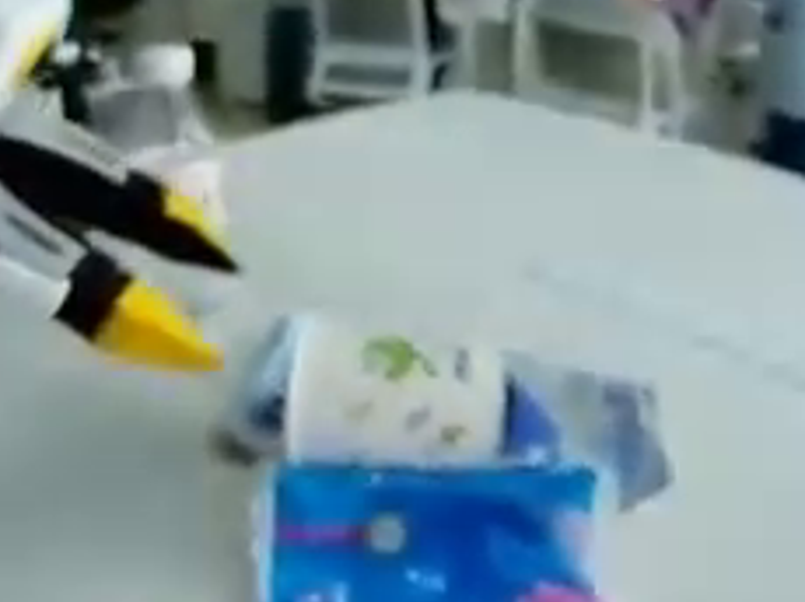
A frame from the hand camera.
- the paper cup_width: 0.05m
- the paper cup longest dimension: 0.08m
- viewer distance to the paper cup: 0.28m
